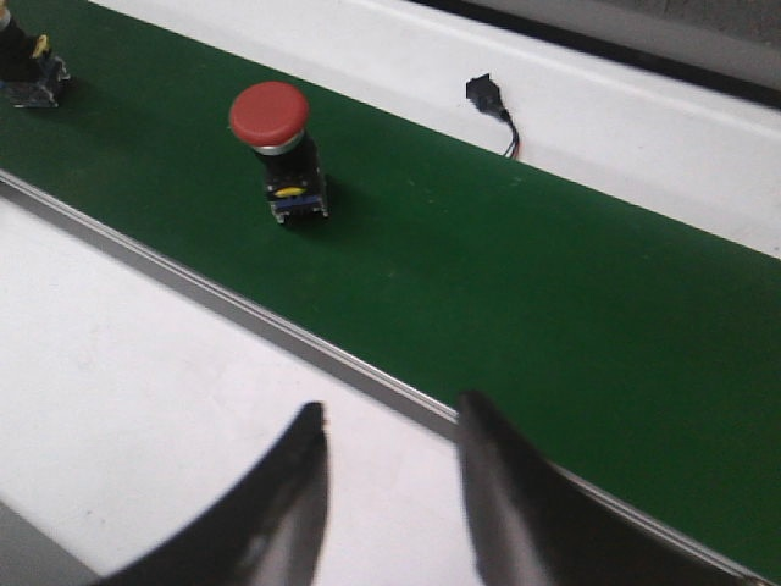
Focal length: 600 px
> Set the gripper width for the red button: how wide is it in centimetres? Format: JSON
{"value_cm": 3.4}
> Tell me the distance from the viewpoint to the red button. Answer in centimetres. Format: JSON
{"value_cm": 26.5}
